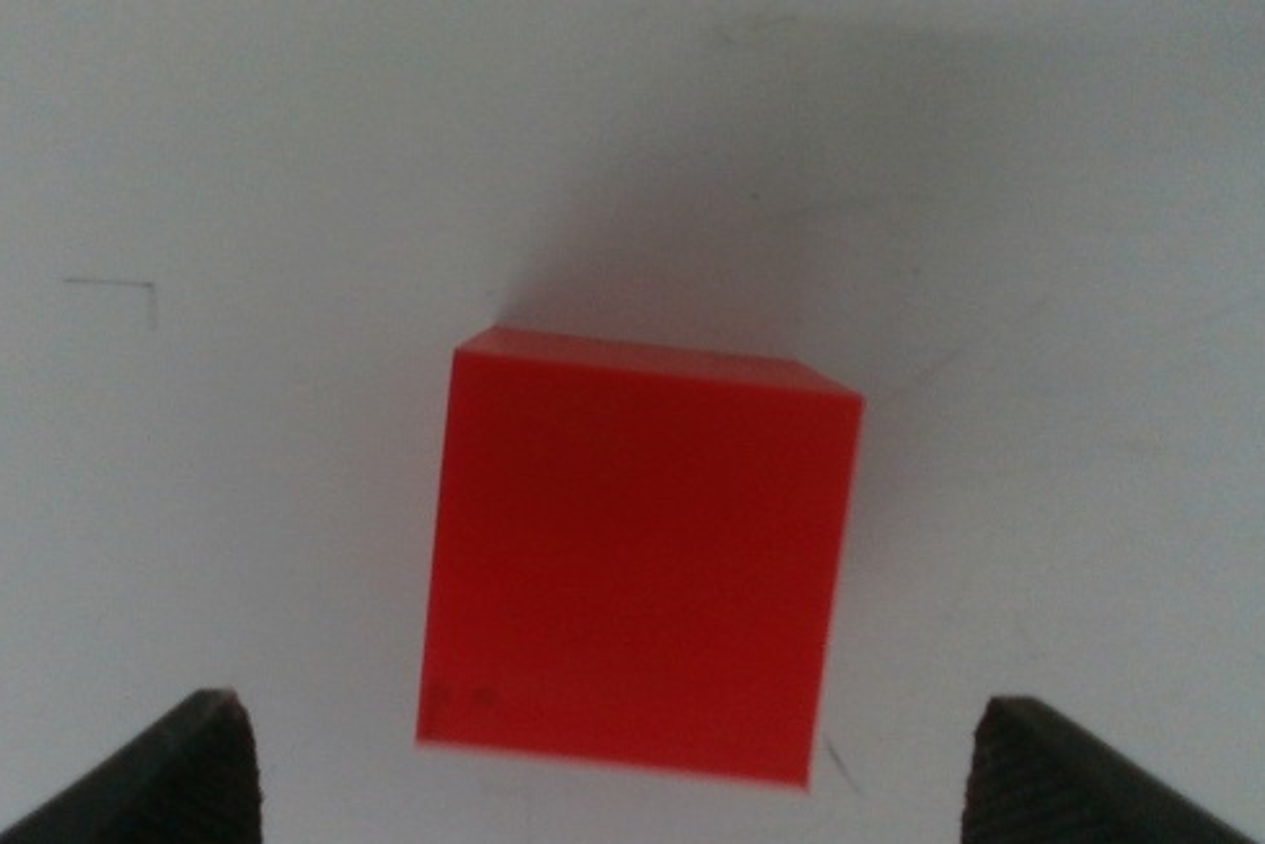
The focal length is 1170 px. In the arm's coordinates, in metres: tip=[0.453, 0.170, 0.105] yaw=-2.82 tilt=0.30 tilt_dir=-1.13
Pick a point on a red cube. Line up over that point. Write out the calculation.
Red cube: pixel (648, 462)
Going straight down, the gripper lands at: (602, 726)
Offset right in the picture ≈ 0.005 m
Offset up in the picture ≈ 0.032 m
Picture right, in the arm's axes = (cos(yaw), sin(yaw)) = (cos(-2.82), sin(-2.82)) = (-0.949, -0.316)
Picture up, in the arm's axes = (-sin(yaw), cos(yaw)) = (0.316, -0.949)
Move = offset right × picture right + offset up × picture up = 0.005 × (-0.949, -0.316) + 0.032 × (0.316, -0.949) = (0.005, -0.032) m
Target = tip + move = (0.453, 0.170) + (0.005, -0.032) = (0.458, 0.138) m
Distance to move = √(0.005² + (-0.032)²) = 0.032 m
Already lined up (within 0.02 m)? 0.032 ≥ 0.02, so no
